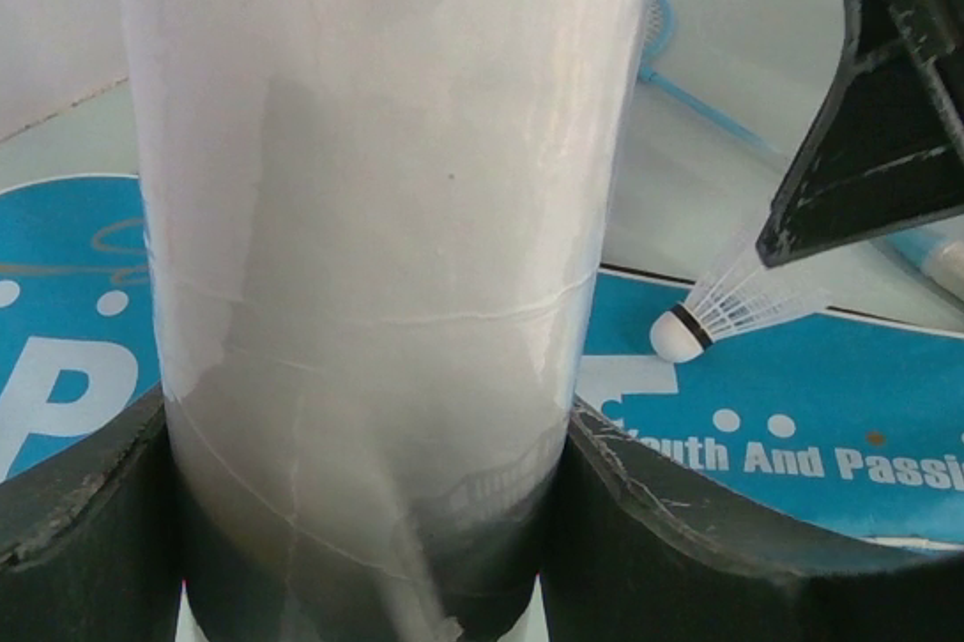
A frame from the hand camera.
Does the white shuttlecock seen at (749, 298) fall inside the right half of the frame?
yes
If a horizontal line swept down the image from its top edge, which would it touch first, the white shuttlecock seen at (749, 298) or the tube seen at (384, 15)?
the tube
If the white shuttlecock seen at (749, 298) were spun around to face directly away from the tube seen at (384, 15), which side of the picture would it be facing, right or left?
right
